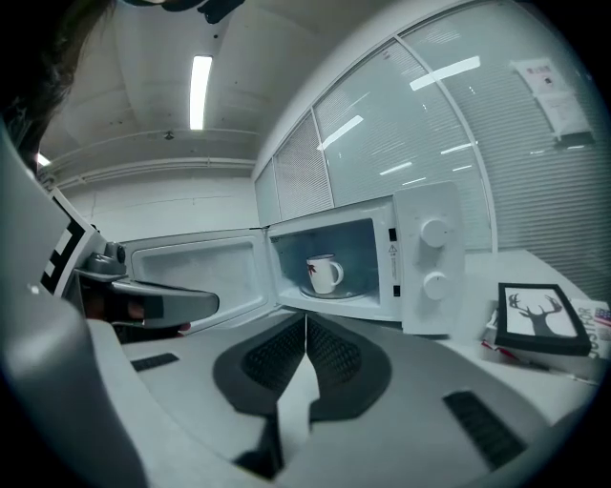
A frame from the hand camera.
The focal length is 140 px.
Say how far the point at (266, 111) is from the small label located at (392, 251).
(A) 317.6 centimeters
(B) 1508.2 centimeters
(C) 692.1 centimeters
A

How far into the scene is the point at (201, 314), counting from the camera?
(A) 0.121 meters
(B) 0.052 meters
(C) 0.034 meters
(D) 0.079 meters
A

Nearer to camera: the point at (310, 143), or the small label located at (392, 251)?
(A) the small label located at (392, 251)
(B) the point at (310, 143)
A

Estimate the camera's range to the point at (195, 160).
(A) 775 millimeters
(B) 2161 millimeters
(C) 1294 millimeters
B

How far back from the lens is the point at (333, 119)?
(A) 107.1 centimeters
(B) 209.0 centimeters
A

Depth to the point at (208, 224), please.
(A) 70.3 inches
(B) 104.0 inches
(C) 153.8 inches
B

